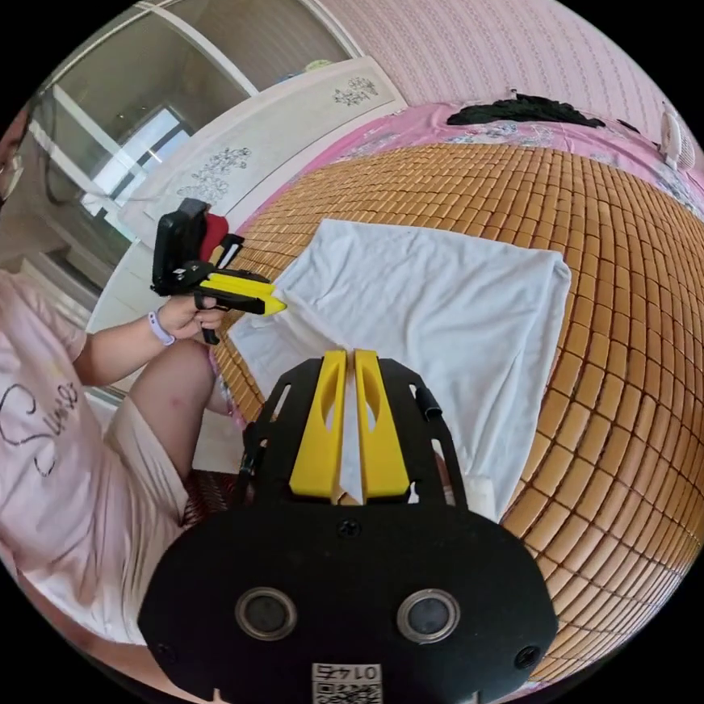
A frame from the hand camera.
Which is farther from the spot the photo was taken from, point (183, 370) or point (508, 228)? Use a full sentence. Answer: Between point (183, 370) and point (508, 228), the object deeper in the scene is point (183, 370).
Depth estimate for point (464, 218), please. Use a full sentence. Answer: Point (464, 218) lies at roughly 30.5 centimeters from the camera.
Checking: how far is point (390, 382) from my camera right now? Use a full sentence. Answer: The camera is separated from point (390, 382) by 9.4 centimeters.
Which of point (168, 495) and point (312, 151) is at the greater distance from the camera? Use a full sentence. Answer: Ranking point (168, 495) and point (312, 151) by depth, the farther comes out as point (312, 151).
What's the camera depth reading for point (382, 282)? Use a full sentence. Answer: Relative to the camera, point (382, 282) sits at a depth of 31.5 centimeters.
